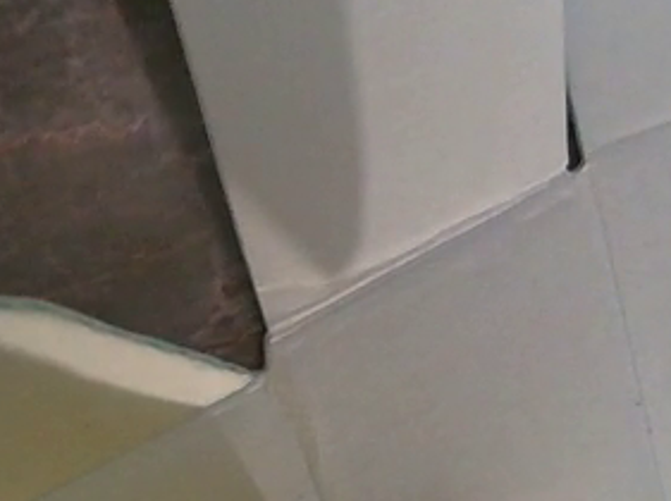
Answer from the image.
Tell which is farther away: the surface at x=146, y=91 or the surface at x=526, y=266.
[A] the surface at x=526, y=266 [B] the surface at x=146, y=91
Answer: [A]
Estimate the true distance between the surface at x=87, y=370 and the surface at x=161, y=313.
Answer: 0.8 centimeters
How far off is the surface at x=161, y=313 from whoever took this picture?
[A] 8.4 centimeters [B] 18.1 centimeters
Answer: [A]
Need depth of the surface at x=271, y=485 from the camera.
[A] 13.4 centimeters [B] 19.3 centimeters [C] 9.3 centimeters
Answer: [C]
